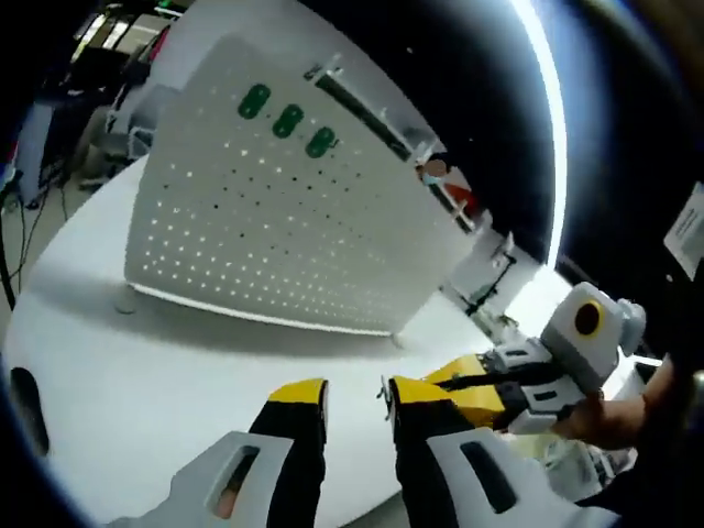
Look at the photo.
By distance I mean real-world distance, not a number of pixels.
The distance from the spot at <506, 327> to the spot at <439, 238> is 363 cm.
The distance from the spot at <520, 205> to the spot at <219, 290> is 458 cm.
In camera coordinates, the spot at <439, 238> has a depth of 51 cm.
